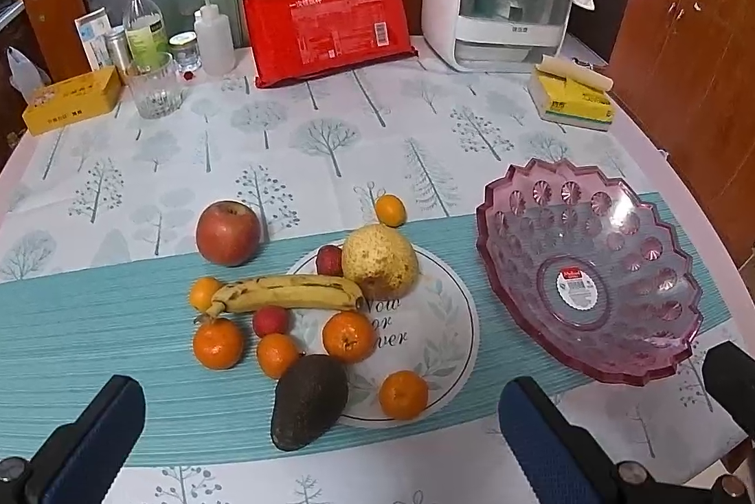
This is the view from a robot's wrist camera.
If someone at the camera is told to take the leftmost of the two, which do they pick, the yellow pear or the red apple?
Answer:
the red apple
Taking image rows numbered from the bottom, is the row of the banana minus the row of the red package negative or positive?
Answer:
negative
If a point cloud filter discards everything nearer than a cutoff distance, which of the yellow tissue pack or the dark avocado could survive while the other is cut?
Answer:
the yellow tissue pack
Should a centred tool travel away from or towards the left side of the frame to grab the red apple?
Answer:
towards
